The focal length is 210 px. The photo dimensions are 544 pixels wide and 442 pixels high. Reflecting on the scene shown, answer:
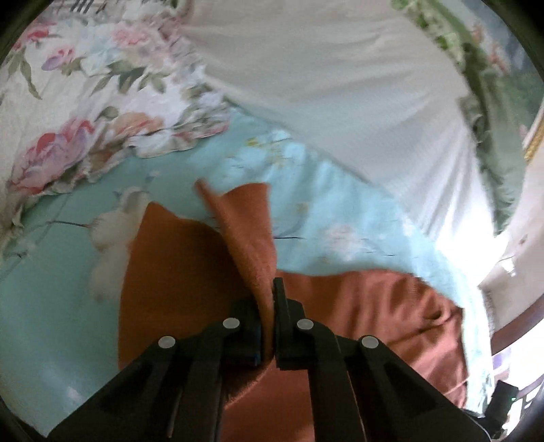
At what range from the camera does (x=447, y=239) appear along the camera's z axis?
17.82 inches

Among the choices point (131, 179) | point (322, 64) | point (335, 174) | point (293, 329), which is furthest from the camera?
point (335, 174)

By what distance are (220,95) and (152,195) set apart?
0.219 metres

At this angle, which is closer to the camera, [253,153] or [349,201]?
[253,153]

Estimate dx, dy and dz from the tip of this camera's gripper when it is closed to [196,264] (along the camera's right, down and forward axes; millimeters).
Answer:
(-55, -7, 26)

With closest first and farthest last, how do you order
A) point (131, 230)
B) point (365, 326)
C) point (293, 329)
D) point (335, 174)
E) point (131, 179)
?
point (293, 329)
point (131, 230)
point (131, 179)
point (365, 326)
point (335, 174)

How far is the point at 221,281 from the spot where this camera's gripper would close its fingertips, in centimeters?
4.2

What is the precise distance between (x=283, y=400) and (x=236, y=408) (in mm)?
39

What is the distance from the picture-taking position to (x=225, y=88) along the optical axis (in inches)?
11.60

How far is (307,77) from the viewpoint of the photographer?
26.5 centimetres

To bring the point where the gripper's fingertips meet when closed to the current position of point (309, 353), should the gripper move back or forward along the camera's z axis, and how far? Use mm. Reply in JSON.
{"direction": "back", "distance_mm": 64}

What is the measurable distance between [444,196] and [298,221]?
40.5cm

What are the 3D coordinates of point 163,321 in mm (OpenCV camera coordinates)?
(-73, 65, 124)

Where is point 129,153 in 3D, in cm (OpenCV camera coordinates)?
(-15.2, -8.2, 18.3)

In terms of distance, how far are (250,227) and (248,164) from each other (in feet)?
0.445

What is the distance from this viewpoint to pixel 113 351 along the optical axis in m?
0.100

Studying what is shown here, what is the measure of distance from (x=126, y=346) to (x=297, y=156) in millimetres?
325

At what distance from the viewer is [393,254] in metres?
0.325

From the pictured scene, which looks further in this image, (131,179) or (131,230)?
(131,179)

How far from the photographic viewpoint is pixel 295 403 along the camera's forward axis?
0.129 meters

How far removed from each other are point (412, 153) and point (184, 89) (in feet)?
1.349

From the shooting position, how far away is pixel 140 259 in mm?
142

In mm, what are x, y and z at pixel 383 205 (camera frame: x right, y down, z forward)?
(229, -45, 371)

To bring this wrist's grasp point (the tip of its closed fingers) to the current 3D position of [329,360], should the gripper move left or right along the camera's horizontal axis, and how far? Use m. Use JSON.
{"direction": "right", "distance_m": 0.020}

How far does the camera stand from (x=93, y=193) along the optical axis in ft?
0.483

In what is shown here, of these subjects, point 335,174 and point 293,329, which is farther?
point 335,174

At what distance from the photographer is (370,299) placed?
23.5cm
